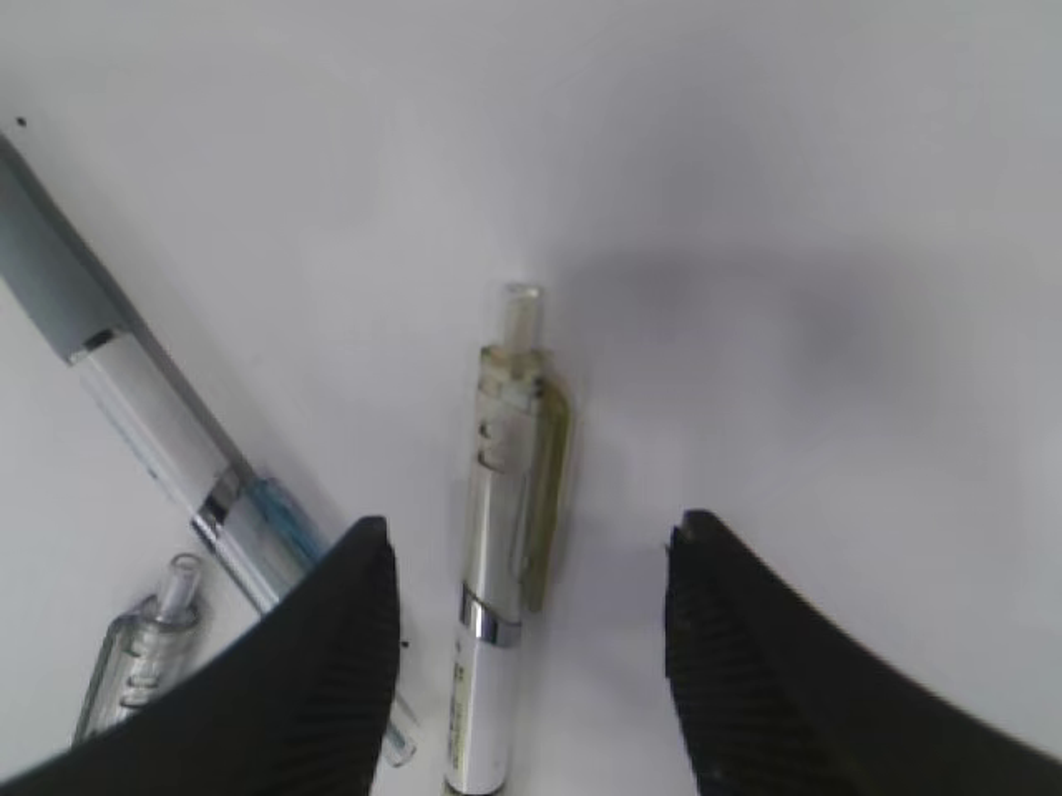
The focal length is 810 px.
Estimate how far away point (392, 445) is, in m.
0.148
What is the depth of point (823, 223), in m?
0.131
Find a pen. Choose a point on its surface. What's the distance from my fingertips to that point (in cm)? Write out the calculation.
Where the fingertips would meet: pixel (527, 537), depth ≈ 12.1 cm
Pen: pixel (521, 405), depth ≈ 13.9 cm
Ahead = object depth − fingertip depth = 13.9 − 12.1 = 1.8 cm
Right of the fingertips ≈ -0.1 cm
Down from the fingertips ≈ -1.9 cm
Straight-line distance = √(ahead² + right² + down²) = √(1.8² + (-0.1)² + (-1.9)²) = 2.6 cm
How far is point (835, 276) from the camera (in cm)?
13.2
